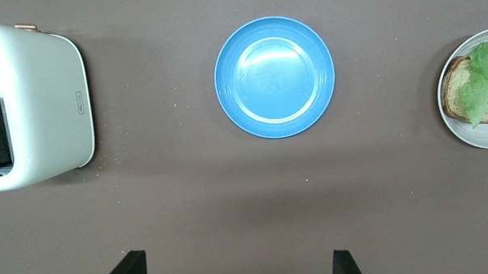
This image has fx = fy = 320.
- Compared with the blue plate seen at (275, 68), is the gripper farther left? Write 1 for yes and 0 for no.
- 1
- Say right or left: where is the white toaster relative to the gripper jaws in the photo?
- left
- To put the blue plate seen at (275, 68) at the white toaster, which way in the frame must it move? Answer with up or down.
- down
